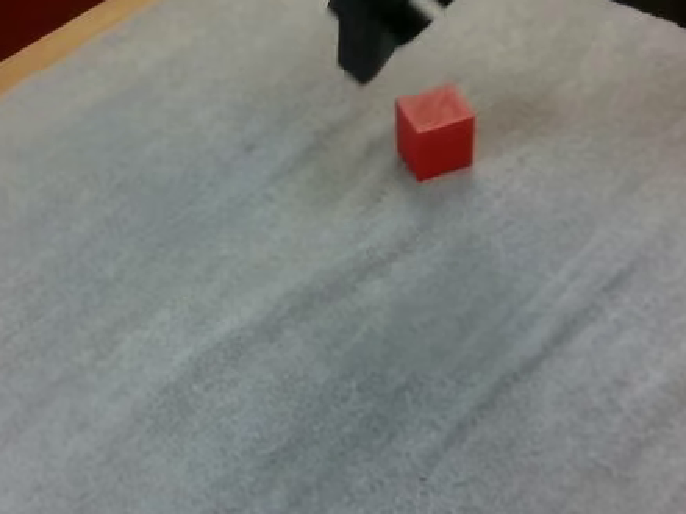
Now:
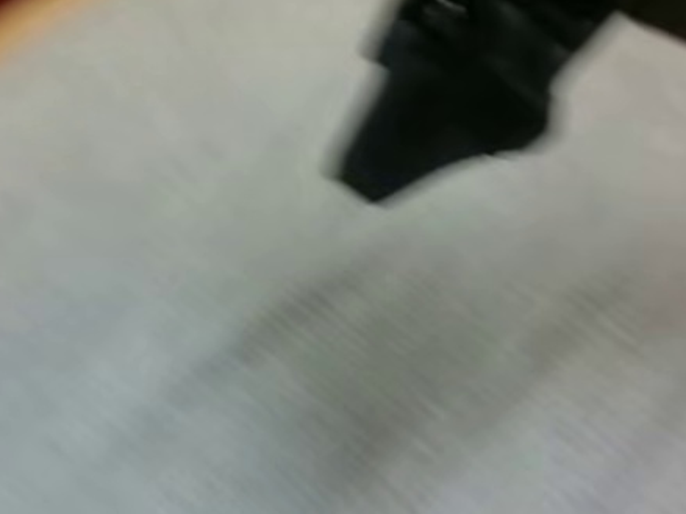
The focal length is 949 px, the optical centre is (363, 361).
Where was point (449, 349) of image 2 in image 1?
[452, 273]
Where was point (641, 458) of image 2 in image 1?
[637, 375]
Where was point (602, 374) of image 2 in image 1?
[602, 295]
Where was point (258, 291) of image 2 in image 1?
[266, 219]
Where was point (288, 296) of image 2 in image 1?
[295, 224]
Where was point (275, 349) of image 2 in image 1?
[282, 274]
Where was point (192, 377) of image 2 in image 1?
[202, 301]
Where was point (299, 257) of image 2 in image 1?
[306, 186]
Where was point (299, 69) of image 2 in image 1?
[310, 4]
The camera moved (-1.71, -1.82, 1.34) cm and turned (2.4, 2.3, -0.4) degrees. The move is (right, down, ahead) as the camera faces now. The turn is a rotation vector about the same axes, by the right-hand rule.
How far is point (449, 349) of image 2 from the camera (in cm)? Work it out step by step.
Same point in image 1: (452, 273)
Lens distortion: small
With the camera's turn undone = (452, 273) rotated by (-2.4, -2.3, 0.4) degrees = (414, 314)
Disparity in x = 414 - 449 = -35 px
Pixels from centre = 414 - 363 = 51 px
Depth = (focal length * move right - pixels from centre * move ahead) / disparity = (949 * (-1.71) - 51 * 1.34) / (-35) = (-1622.79 - 68.34) / (-35) = -1691.13 / (-35) = 48.3 cm
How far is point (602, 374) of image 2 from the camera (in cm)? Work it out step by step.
Same point in image 1: (602, 295)
Lens distortion: small
With the camera's turn undone = (602, 295) rotated by (-2.4, -2.3, 0.4) degrees = (562, 337)
Disparity in x = 562 - 602 = -40 px
Pixels from centre = 562 - 363 = 199 px
Depth = (focal length * move right - pixels from centre * move ahead) / disparity = (949 * (-1.71) - 199 * 1.34) / (-40) = (-1622.79 - 266.66) / (-40) = -1889.45 / (-40) = 47.2 cm
